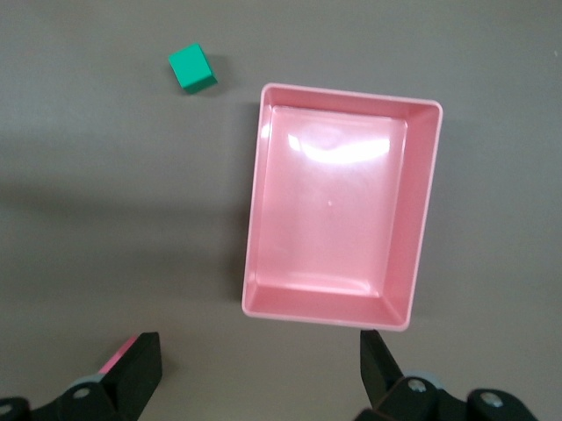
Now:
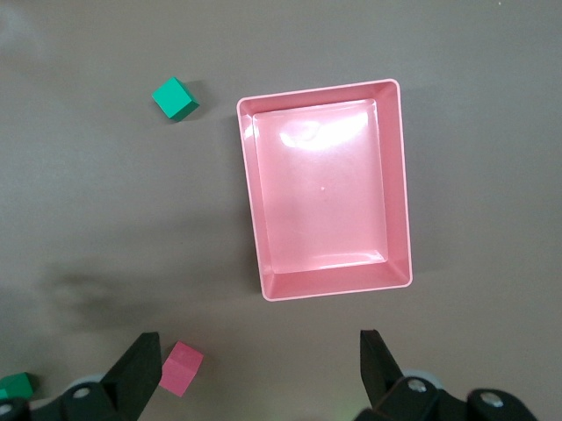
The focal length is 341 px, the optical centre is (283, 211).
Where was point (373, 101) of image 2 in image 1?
[405, 123]
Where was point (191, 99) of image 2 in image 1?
[211, 73]
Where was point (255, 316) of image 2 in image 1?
[224, 326]
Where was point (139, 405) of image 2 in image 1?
on the gripper
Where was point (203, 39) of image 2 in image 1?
[238, 13]
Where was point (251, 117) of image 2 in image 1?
[271, 108]
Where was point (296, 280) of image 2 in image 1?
[280, 296]
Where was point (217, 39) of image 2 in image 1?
[254, 16]
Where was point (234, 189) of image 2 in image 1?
[235, 182]
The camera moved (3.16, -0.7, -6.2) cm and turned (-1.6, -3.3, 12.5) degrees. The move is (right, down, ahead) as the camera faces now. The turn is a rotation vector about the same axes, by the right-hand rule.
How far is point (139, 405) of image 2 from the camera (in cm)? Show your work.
In image 1: it moves with the camera, so can't triangulate
Estimated depth ~ 12.6 cm
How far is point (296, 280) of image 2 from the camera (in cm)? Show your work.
In image 1: (280, 296)
Lens distortion: small
Corrected for the turn = (280, 296) rotated by (1.6, 3.3, -12.5) degrees = (317, 283)
Shift in x = 317 - 296 = 21 px
Pixels from centre = 317 - 283 = 34 px
Depth = (focal length * move right - pixels from centre * move ahead) / shift = (341 * 3.16 - 34 * (-6.2)) / 21 = (1077.56 - (-210.8)) / 21 = 1288.36 / 21 = 61.4 cm
